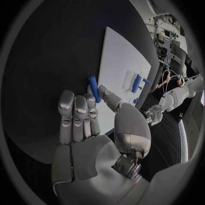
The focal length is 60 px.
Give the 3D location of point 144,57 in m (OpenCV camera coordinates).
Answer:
(0.208, -0.173, 0.194)

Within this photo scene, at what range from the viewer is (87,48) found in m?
0.09

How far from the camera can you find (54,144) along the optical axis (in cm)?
17.3

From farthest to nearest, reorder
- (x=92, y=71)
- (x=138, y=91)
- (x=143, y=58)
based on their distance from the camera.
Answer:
1. (x=138, y=91)
2. (x=143, y=58)
3. (x=92, y=71)

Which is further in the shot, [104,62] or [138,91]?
[138,91]

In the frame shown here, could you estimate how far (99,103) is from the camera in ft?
0.58

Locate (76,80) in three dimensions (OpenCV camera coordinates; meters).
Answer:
(-0.054, -0.039, 0.117)

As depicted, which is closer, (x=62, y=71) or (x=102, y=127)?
(x=62, y=71)

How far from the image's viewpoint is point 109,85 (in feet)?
0.54

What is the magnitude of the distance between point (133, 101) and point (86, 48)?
34.9 centimetres

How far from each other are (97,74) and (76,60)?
0.06 m

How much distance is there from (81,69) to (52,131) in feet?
0.60

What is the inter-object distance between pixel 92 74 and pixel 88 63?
0.95 inches

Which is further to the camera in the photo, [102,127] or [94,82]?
[102,127]

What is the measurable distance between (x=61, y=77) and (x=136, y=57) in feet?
0.78

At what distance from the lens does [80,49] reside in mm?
88

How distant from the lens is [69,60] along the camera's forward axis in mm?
89

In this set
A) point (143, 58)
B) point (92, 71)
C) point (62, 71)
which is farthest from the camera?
point (143, 58)

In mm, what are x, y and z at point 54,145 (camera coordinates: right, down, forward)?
(-205, 151, 173)

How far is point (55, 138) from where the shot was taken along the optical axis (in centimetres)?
16.2

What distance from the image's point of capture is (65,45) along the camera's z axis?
71 mm

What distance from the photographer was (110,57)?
12.1 cm

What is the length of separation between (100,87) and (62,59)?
9.3cm
